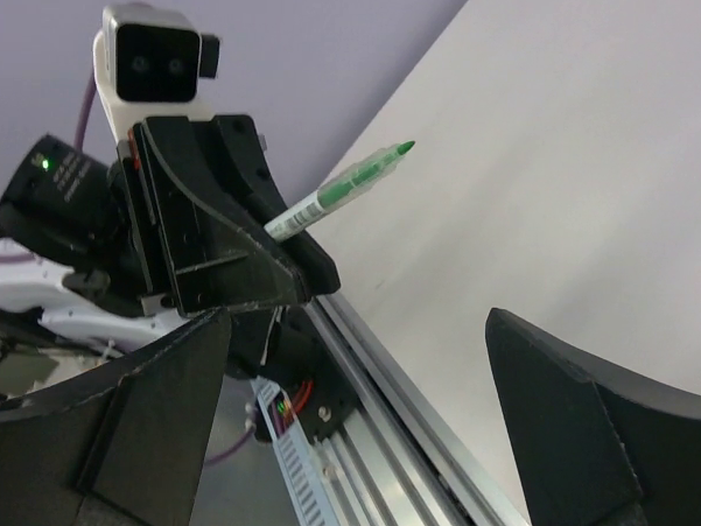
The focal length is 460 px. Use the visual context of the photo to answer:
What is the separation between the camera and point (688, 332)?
28.6 centimetres

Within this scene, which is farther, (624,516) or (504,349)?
(504,349)

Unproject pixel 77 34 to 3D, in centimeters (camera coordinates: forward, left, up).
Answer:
(56.9, 33.9, 28.4)

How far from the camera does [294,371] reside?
1.593 feet

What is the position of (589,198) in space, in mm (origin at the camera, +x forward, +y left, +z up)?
(387, -207, 56)

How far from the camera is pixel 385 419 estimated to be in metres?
0.424

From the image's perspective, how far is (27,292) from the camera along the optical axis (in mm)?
419

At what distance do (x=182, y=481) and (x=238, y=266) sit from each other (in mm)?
104

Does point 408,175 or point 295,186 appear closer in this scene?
point 408,175

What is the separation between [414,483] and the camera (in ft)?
1.215

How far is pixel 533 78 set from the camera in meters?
0.519

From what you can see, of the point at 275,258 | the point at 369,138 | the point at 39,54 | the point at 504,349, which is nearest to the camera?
the point at 504,349

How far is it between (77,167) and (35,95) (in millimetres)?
413

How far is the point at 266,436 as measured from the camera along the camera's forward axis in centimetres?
53.9

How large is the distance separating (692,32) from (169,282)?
0.482 m

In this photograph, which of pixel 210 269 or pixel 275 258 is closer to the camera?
pixel 275 258

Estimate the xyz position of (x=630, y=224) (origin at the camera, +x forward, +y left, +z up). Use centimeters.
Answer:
(35.0, -22.0, 3.0)

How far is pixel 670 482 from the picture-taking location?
61 mm

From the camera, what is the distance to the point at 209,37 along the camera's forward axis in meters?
0.242

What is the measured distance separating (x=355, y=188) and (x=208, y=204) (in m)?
0.088

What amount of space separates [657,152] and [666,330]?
157mm

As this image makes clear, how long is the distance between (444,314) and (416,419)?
3.97 inches

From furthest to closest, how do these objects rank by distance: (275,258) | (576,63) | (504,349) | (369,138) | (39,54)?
(369,138) → (39,54) → (576,63) → (275,258) → (504,349)
